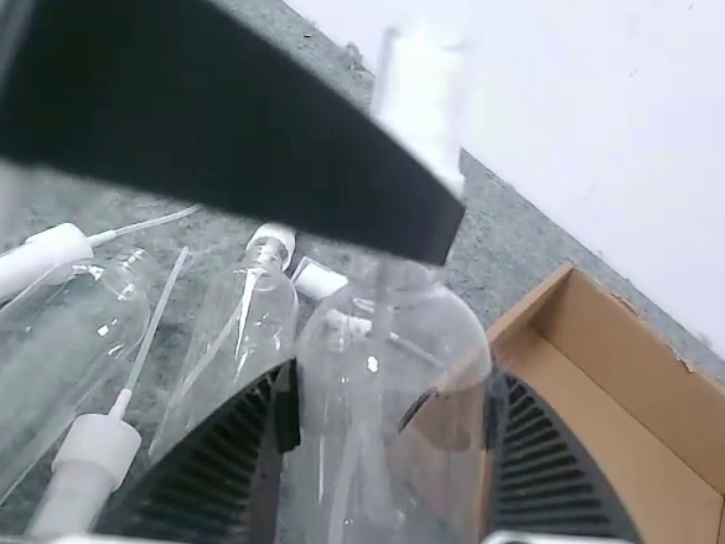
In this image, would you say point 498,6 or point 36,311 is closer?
point 36,311

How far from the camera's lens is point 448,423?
0.128m

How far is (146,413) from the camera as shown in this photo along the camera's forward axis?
0.218 m

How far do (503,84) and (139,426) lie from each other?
1.282 ft

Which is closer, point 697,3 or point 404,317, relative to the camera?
point 404,317

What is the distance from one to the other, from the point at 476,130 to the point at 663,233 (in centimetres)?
17.6

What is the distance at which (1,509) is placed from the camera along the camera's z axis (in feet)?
0.583

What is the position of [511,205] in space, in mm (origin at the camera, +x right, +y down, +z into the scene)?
(122, -55, 452)

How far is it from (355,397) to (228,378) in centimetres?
12.5

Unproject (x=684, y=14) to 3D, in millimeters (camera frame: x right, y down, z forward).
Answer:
(219, -176, 373)

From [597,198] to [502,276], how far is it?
0.134 metres

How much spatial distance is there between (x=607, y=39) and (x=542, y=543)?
0.423m

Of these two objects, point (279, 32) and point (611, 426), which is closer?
point (611, 426)

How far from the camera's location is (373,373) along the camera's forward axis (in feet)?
0.419

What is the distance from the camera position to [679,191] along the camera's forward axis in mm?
407

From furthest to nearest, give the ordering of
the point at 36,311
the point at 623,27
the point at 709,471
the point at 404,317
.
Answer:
the point at 623,27 → the point at 709,471 → the point at 36,311 → the point at 404,317

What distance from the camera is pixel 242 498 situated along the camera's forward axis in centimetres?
9.1

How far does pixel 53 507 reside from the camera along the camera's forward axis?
0.175 meters

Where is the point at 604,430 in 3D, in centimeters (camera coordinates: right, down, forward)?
(13.3, 8.7, 30.5)

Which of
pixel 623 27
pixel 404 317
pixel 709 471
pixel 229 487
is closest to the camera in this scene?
pixel 229 487

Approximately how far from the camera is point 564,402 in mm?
310

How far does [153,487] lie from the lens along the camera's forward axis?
0.089 m

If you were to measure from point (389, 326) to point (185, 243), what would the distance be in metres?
0.191
